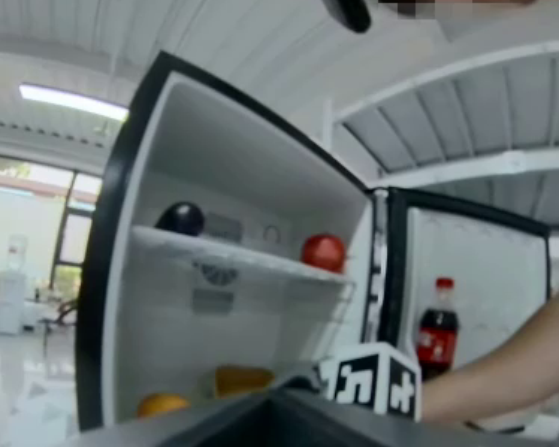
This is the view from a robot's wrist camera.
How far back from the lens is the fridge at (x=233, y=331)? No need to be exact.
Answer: ~41 cm
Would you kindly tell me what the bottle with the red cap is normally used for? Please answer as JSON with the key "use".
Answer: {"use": "holding a drink"}
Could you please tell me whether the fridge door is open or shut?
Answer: The fridge door is open.
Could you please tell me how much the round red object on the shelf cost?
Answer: I'm sorry, but I can't tell its price from the photo.
